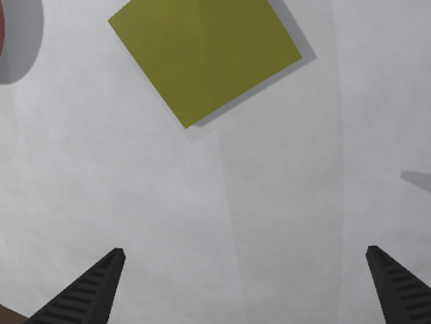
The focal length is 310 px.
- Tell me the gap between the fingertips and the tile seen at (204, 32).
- 12.8 centimetres
